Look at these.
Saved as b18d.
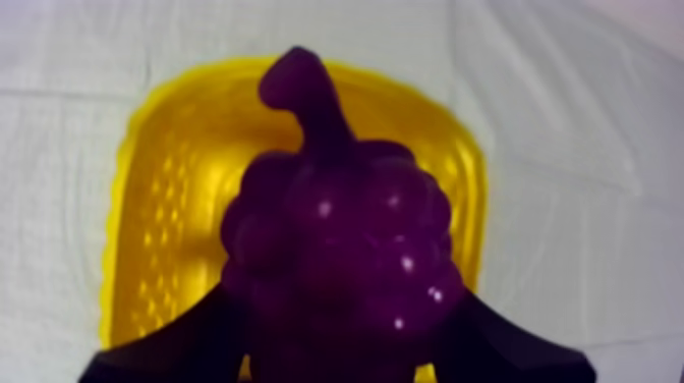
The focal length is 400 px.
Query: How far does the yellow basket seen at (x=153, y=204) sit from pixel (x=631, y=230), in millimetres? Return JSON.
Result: {"result_mm": 447}
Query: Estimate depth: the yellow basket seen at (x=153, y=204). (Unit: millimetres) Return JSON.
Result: {"result_mm": 168}
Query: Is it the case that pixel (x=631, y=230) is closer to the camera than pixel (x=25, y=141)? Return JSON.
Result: {"result": false}
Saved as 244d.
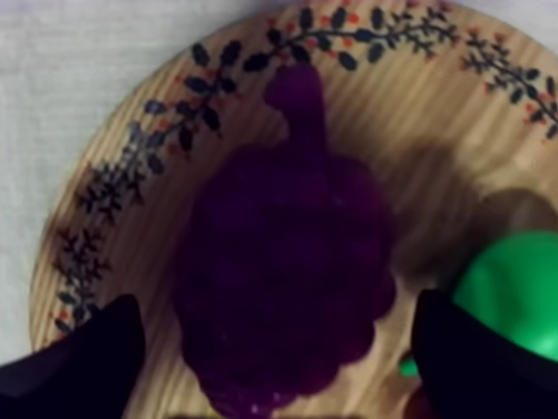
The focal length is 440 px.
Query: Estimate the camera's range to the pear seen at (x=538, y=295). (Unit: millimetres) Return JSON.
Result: {"result_mm": 125}
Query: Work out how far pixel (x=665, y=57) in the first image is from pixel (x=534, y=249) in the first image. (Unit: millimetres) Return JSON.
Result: {"result_mm": 373}
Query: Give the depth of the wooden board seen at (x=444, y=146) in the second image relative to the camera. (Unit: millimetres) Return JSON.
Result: {"result_mm": 155}
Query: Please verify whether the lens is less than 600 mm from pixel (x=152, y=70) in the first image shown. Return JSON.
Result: {"result": true}
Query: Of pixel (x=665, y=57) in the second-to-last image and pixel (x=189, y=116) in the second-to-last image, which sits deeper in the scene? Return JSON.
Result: {"result": "pixel (x=665, y=57) in the second-to-last image"}
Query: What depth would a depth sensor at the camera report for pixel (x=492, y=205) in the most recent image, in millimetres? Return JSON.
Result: {"result_mm": 164}
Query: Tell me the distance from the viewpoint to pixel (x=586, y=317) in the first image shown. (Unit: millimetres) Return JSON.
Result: {"result_mm": 338}
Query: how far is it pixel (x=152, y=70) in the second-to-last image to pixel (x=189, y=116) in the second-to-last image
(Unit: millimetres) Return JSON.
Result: {"result_mm": 121}
